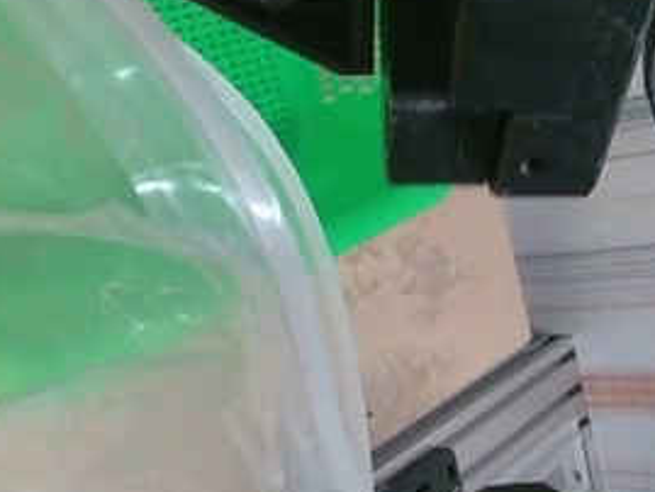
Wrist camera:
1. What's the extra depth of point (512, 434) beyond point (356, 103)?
17.9 cm.
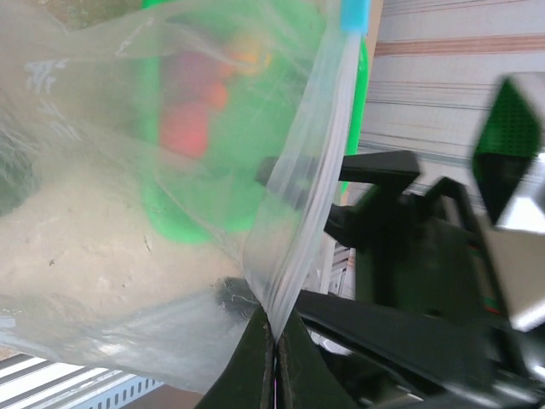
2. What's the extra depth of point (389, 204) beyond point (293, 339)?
9.8 cm.
